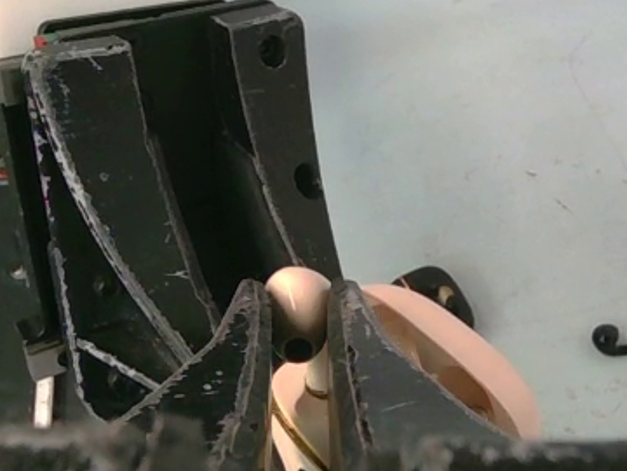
1. Camera-to-point at (94,77) range in cm? Round it.
16 centimeters
2. What is the depth value of the point at (366,126) in cm? Round it.
55 centimeters
3. Which is the closer of the two, the point at (577,239) or the point at (143,74)?
the point at (143,74)
4. What distance separates the point at (79,246) from the camera in cm? Round it.
18 centimeters
